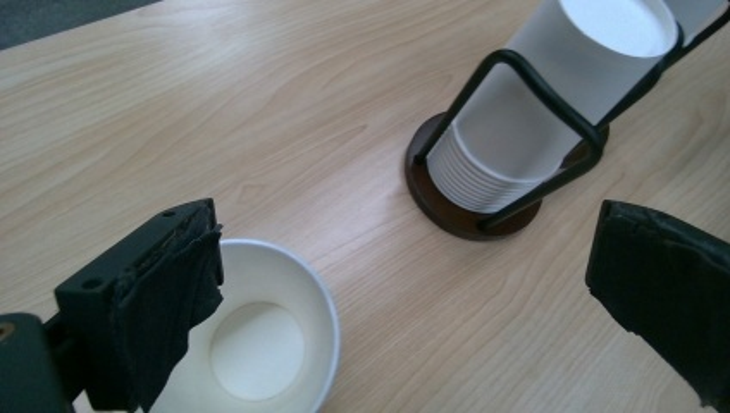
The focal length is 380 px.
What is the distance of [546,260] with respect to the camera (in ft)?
0.890

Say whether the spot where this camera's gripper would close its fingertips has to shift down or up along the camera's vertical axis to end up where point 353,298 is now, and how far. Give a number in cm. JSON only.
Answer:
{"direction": "down", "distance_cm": 5.1}

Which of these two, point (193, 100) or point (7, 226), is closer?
point (7, 226)

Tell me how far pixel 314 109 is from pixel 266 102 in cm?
3.7

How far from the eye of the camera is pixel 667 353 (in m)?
0.070

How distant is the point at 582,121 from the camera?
0.151 meters

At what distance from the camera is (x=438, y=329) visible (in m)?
0.239

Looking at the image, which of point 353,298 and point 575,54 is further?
point 353,298

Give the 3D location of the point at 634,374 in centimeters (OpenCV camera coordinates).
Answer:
(18.0, 11.2, 24.8)

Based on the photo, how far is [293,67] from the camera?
0.997ft

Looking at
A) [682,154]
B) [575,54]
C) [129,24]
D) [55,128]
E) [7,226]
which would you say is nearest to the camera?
[575,54]

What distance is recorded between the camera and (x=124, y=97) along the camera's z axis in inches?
10.52

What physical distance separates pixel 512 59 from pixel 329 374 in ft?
0.485

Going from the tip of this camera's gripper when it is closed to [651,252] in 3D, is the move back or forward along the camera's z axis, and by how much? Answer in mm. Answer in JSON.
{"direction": "back", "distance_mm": 42}

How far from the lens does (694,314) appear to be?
6.5 centimetres

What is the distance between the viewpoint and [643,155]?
32.9 centimetres

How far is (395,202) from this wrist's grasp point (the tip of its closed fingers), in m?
0.157

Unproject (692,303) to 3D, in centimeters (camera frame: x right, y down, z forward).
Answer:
(5.7, 1.7, 6.5)

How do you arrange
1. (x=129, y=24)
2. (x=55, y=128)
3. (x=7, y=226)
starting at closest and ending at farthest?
1. (x=7, y=226)
2. (x=55, y=128)
3. (x=129, y=24)

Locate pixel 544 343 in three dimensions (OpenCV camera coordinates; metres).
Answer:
(0.119, 0.091, 0.247)

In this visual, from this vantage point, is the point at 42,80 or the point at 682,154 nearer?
the point at 42,80

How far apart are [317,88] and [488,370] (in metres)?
0.238

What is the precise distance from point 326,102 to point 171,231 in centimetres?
24.0

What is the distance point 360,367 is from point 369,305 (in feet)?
0.121

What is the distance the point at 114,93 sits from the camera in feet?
0.876

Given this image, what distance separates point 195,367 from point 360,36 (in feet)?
0.934

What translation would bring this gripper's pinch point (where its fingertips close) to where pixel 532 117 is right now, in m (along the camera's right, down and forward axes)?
(0.073, -0.051, 0.070)
